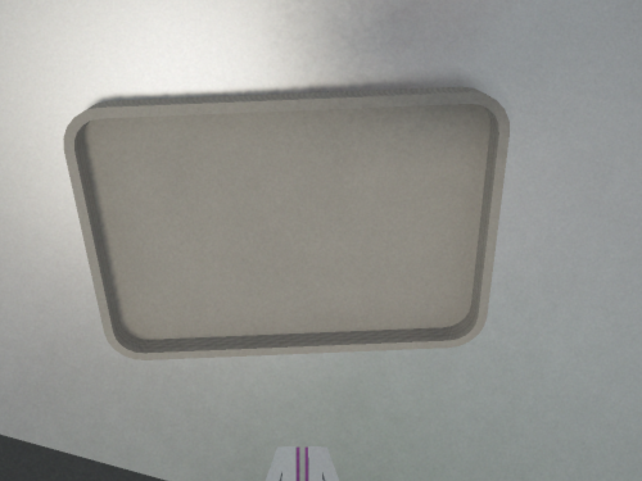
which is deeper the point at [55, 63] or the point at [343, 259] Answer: the point at [343, 259]
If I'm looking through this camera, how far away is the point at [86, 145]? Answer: 24 cm
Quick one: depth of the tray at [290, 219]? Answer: 27 cm
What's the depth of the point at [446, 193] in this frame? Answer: 26 cm
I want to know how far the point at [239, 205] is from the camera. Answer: 26 cm
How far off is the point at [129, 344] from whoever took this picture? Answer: 28 cm
